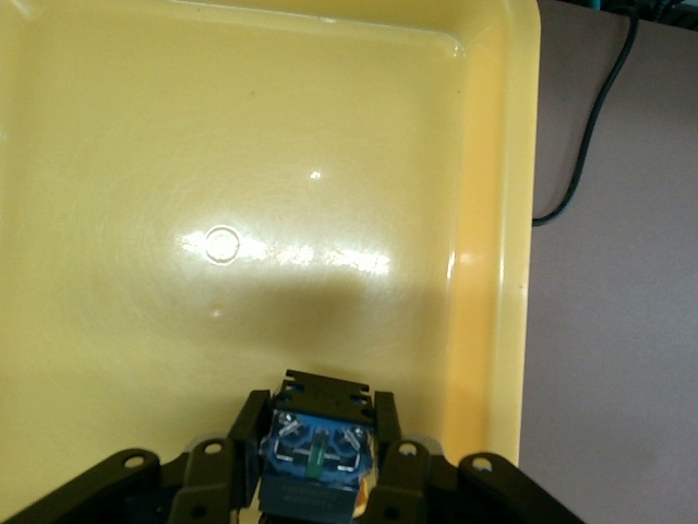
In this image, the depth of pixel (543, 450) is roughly 20.5 centimeters.
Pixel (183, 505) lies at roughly 8.8 centimeters from the camera.
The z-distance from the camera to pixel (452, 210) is 20.5 centimeters.
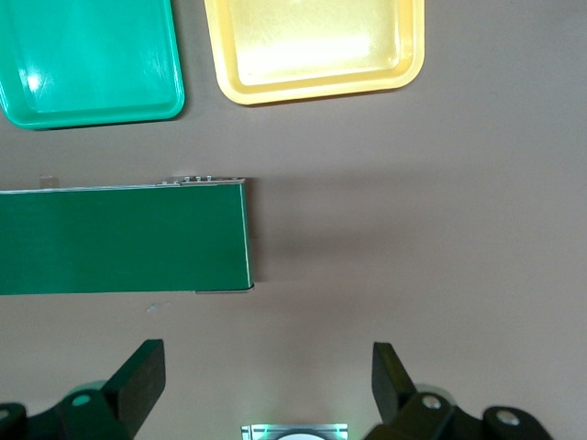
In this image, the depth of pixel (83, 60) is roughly 48.0 centimeters.
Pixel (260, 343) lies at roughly 60.2 centimeters from the camera.
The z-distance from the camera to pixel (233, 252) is 48.5 centimeters.
